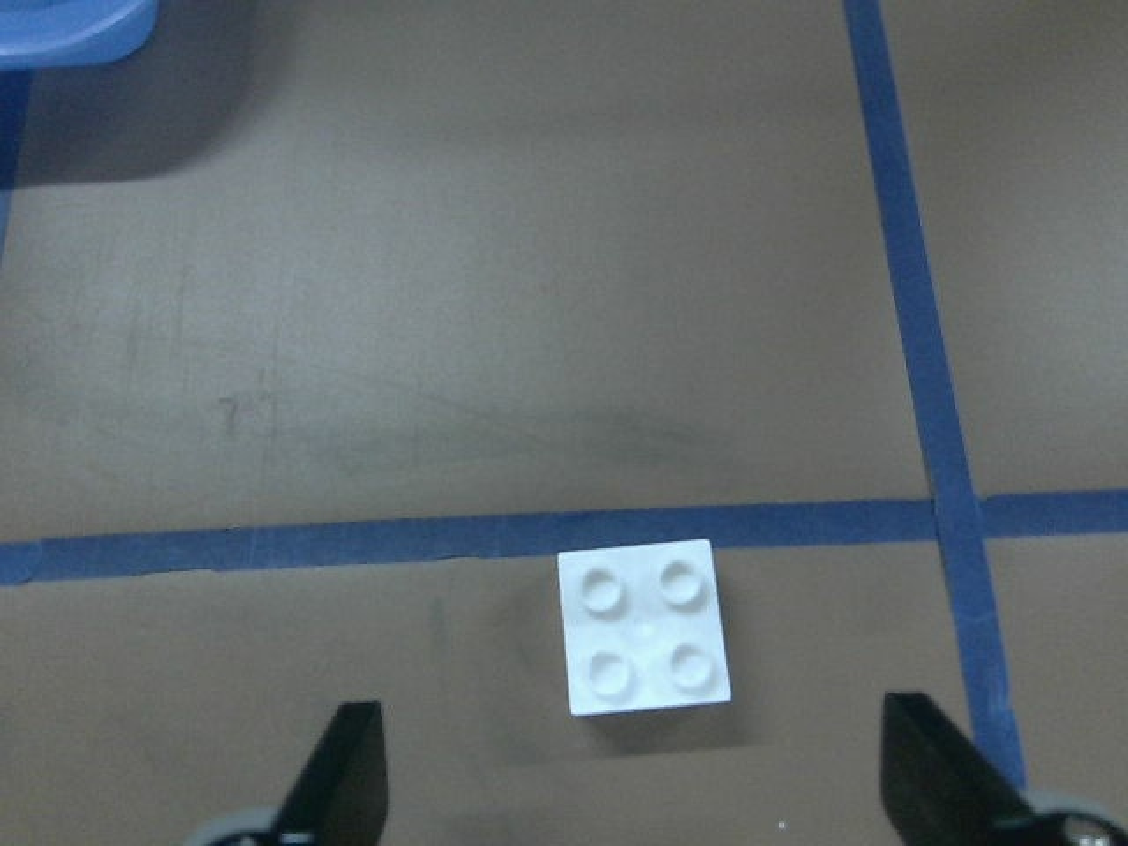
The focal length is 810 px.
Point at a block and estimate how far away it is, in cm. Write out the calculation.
Position in the image: (644, 624)
Edges: (635, 547), (651, 708)
Size in pixels = √((651 − 635)² + (708 − 547)²) = 162 px
True size ≈ 3.2 cm
Distance from the camera = focal length × true size ÷ size in pixels = 810 × 3.2 ÷ 162 = 16.0 cm
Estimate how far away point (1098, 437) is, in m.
0.193
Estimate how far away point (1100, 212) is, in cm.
21.0
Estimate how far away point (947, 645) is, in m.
0.181
